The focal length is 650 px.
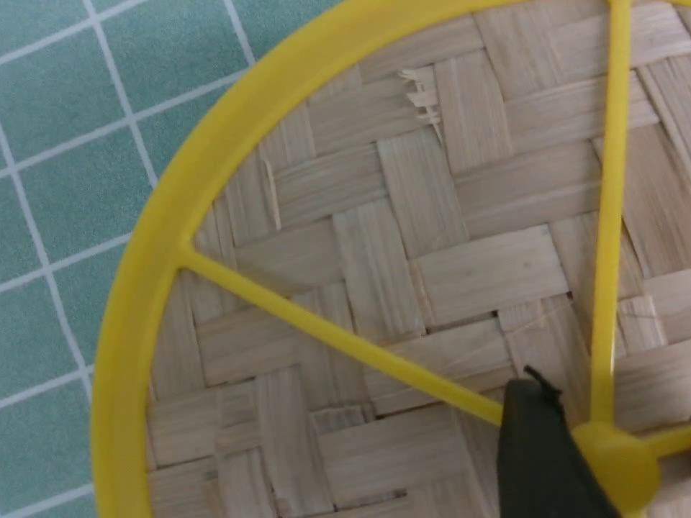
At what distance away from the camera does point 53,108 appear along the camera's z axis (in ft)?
0.79

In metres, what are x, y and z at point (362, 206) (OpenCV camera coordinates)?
(0.004, -0.012, 0.154)

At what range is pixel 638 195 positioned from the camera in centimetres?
14.4

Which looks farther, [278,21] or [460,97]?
[278,21]

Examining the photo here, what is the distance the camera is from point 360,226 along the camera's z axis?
15.4 centimetres

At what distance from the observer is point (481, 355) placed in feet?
0.48

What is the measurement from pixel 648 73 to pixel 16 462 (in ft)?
0.77

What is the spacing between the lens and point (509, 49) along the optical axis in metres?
0.15

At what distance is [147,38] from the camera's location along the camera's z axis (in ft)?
0.78

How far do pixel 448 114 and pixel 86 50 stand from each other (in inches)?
5.95

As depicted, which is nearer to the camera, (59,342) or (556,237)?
(556,237)

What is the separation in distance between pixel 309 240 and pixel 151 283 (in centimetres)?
4.1

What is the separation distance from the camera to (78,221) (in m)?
0.24

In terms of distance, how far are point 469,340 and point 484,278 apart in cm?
1.5

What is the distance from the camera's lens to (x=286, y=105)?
160 mm

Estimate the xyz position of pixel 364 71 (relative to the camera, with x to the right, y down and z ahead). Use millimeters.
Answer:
(5, -45, 158)

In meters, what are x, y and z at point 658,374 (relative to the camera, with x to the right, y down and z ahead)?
(0.068, 0.025, 0.139)

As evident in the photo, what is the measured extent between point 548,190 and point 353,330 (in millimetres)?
55

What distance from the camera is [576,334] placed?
5.65 inches

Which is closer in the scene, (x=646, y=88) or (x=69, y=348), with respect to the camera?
(x=646, y=88)

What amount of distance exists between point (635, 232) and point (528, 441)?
7.1 cm
